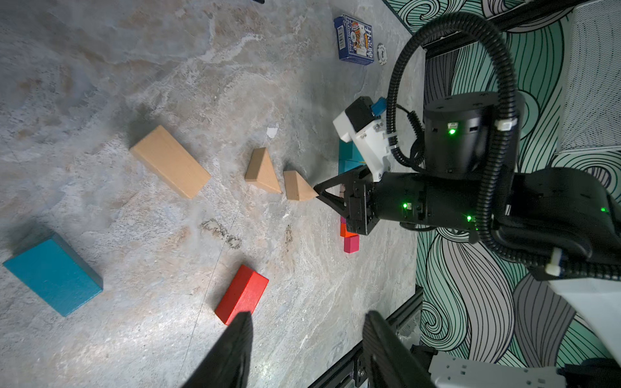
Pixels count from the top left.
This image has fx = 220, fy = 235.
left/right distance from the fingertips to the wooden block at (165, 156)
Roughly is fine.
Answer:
It comes to 12 cm left.
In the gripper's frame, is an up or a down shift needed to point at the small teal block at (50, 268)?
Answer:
It's down.
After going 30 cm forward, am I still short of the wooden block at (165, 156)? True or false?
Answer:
False
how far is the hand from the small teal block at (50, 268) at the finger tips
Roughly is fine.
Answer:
19 cm.
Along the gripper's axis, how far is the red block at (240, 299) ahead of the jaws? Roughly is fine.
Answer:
Approx. 11 cm.
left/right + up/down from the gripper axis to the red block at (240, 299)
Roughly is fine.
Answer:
It's 7 cm left and 12 cm down in the gripper's frame.
